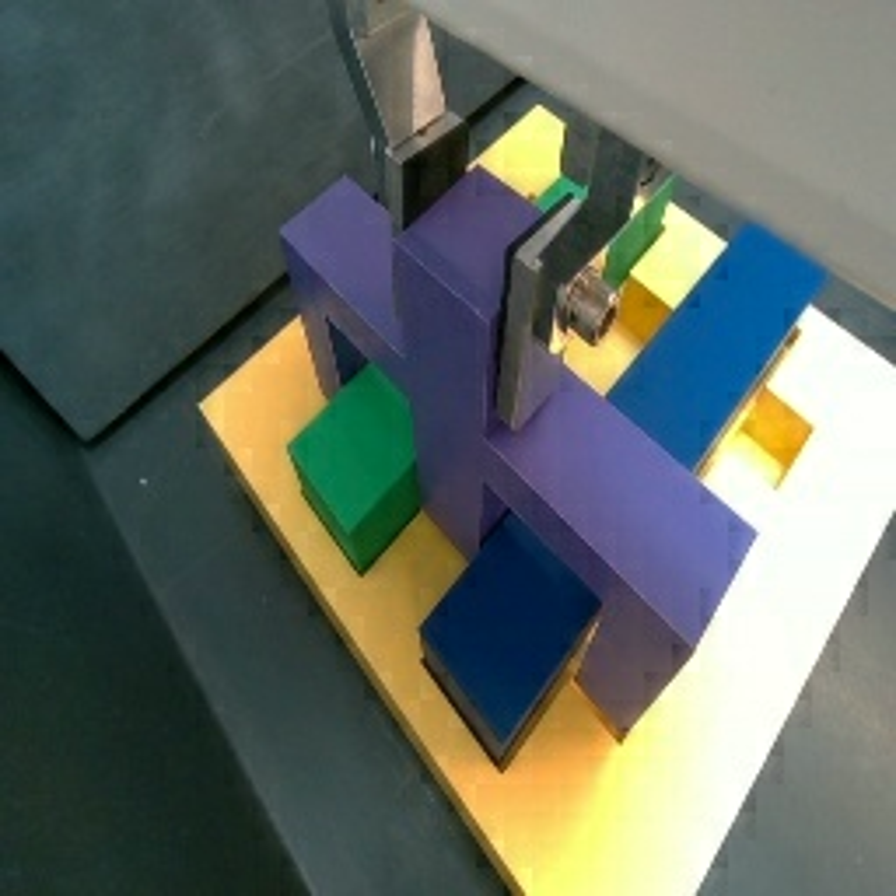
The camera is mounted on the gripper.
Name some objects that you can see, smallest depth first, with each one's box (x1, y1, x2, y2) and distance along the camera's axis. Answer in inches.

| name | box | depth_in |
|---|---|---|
| blue block | [420, 514, 598, 766] | 6.7 |
| green block | [287, 364, 420, 574] | 7.7 |
| blue block | [609, 224, 826, 469] | 8.3 |
| yellow board | [203, 112, 896, 896] | 8.8 |
| green block | [536, 175, 676, 290] | 10.0 |

